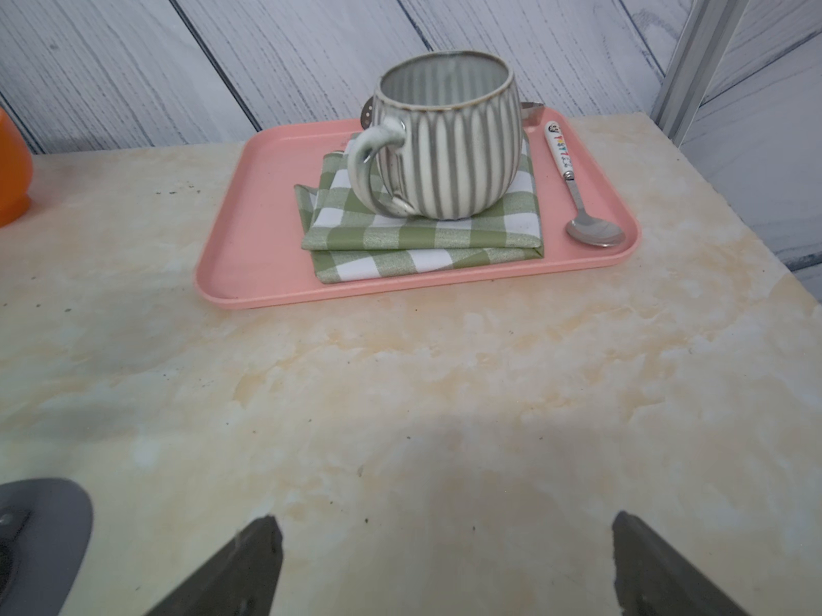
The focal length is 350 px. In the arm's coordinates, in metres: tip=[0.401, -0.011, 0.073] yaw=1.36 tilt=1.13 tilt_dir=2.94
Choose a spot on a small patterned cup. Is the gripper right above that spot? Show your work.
Small patterned cup: pixel (442, 137)
Going straight down, the gripper lands at: (451, 559)
Gap right in the picture ≈ -0.005 m
Gap up in the picture ≈ 0.177 m
Picture right, in the arm's axes = (cos(yaw), sin(yaw)) = (cos(1.36), sin(1.36)) = (0.209, 0.978)
Picture up, in the arm's axes = (-sin(yaw), cos(yaw)) = (-0.978, 0.209)
Move = gap right * picture right + gap up * picture up = -0.005 * (0.209, 0.978) + 0.177 * (-0.978, 0.209) = (-0.174, 0.032) m
New position = tip + move = (0.401, -0.011) + (-0.174, 0.032) = (0.227, 0.021) m
Length of the move = sqrt((-0.174)^2 + 0.032^2) = 0.177 m
Lined up (within 0.02 m)? 0.177 >= 0.02, so no
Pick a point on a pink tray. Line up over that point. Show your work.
Pink tray: pixel (254, 270)
Going straight down, the gripper lands at: (451, 559)
Gap right in the picture ≈ -0.141 m
Gap up in the picture ≈ 0.161 m
Picture right, in the arm's axes = (cos(yaw), sin(yaw)) = (cos(1.36), sin(1.36)) = (0.209, 0.978)
Picture up, in the arm's axes = (-sin(yaw), cos(yaw)) = (-0.978, 0.209)
Move = gap right * picture right + gap up * picture up = -0.141 * (0.209, 0.978) + 0.161 * (-0.978, 0.209) = (-0.187, -0.104) m
New position = tip + move = (0.401, -0.011) + (-0.187, -0.104) = (0.214, -0.115) m
Length of the move = sqrt((-0.187)^2 + (-0.104)^2) = 0.214 m
Lined up already (within 0.02 m)? 0.214 >= 0.02, so no
